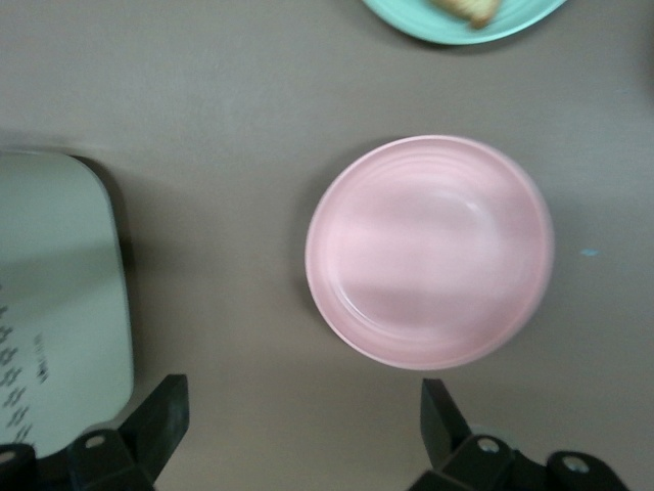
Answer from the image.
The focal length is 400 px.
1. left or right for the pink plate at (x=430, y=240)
right
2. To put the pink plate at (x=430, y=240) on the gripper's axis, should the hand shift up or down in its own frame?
up
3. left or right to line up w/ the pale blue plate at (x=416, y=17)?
right
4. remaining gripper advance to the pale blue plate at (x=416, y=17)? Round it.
approximately 15cm
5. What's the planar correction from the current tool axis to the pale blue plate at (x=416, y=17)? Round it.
7cm right, 22cm up
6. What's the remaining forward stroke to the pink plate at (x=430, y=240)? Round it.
approximately 19cm
